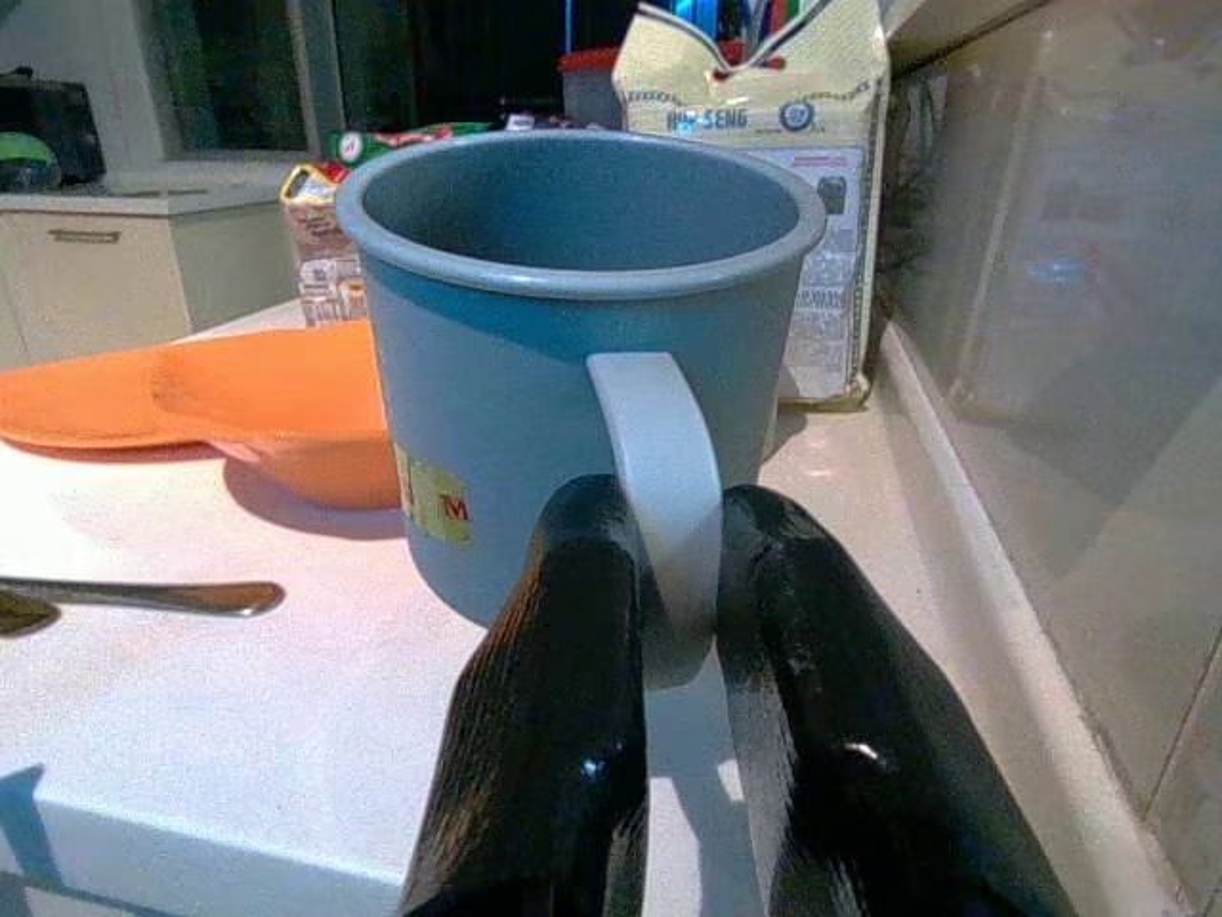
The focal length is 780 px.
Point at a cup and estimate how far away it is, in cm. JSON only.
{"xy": [579, 291], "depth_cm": 10.1}
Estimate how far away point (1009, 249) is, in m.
0.268
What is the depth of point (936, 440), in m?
0.345
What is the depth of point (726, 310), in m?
0.112
